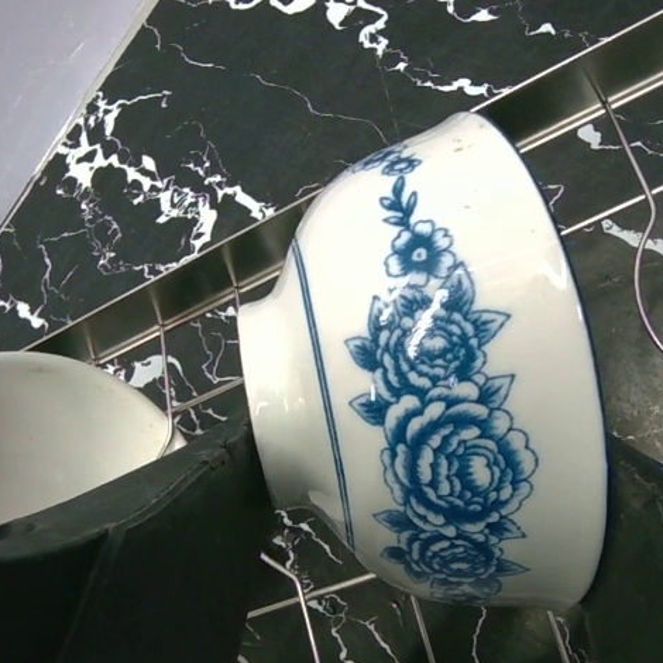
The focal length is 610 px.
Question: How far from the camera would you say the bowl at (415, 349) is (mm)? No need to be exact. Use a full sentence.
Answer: The camera's distance to the bowl at (415, 349) comes out to 95mm.

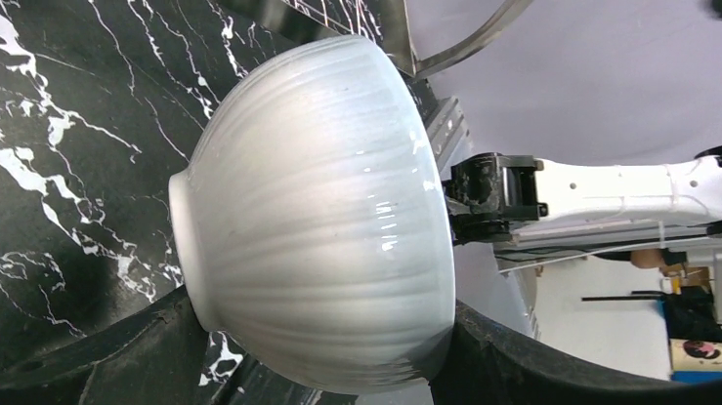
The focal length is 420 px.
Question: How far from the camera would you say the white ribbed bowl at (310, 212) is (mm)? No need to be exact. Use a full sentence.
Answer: The camera's distance to the white ribbed bowl at (310, 212) comes out to 95mm.

